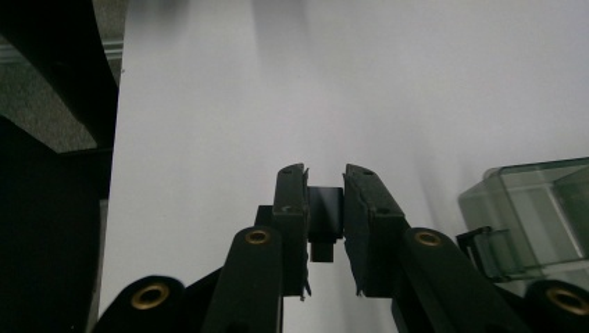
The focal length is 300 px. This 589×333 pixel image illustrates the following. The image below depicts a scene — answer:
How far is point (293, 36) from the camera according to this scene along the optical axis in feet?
0.778

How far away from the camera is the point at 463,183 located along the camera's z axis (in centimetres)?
19.2

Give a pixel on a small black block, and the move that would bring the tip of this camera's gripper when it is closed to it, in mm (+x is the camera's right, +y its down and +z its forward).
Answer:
(327, 208), offset (1, 6, -23)

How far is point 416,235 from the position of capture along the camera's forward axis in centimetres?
6.8

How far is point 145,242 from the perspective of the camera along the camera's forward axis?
0.171 metres

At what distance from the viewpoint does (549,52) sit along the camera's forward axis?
9.44 inches

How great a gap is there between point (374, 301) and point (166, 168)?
0.146m

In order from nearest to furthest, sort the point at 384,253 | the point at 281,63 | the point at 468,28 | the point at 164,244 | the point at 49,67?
the point at 384,253 < the point at 164,244 < the point at 281,63 < the point at 468,28 < the point at 49,67

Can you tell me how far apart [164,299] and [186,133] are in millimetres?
159

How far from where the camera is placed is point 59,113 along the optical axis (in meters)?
0.982

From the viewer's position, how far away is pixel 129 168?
188 millimetres

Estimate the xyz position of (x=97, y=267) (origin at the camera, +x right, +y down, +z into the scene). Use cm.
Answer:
(-15.1, 7.8, 23.1)

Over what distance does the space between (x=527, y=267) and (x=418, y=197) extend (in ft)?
0.214

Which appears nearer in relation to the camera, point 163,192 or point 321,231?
point 321,231

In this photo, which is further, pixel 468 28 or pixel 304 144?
pixel 468 28

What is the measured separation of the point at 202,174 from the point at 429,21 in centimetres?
22.1

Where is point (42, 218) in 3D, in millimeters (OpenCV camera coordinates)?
(-190, 40, 226)

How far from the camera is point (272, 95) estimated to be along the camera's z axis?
0.704 ft
